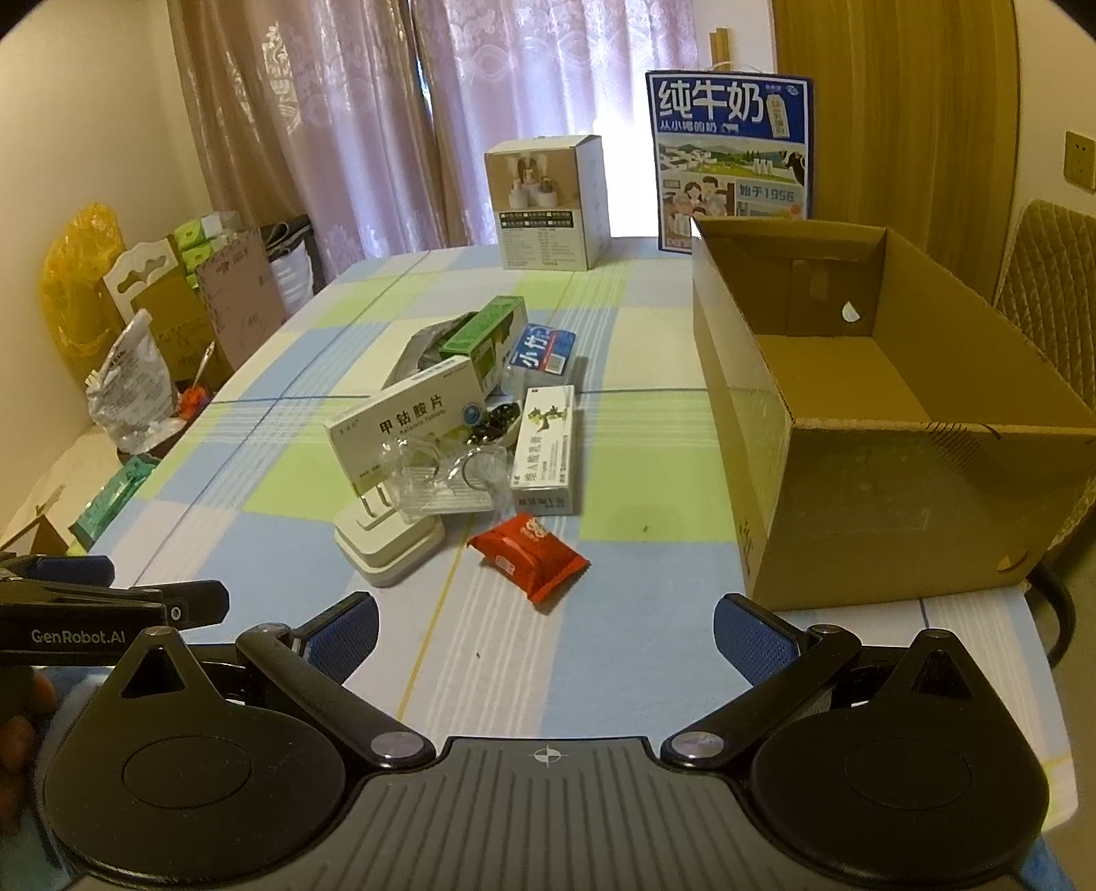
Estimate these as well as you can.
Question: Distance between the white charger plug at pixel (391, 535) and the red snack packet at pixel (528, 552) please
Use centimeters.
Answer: 9.0 centimeters.

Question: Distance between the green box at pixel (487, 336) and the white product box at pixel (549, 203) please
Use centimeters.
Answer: 29.8 centimeters.

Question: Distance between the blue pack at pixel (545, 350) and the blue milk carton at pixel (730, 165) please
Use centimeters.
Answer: 40.8 centimeters.

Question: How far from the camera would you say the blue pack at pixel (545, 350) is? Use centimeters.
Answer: 44.8 centimeters.

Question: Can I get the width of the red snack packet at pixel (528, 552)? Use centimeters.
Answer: 3.8 centimeters.

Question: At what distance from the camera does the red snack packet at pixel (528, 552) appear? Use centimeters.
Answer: 29.3 centimeters.

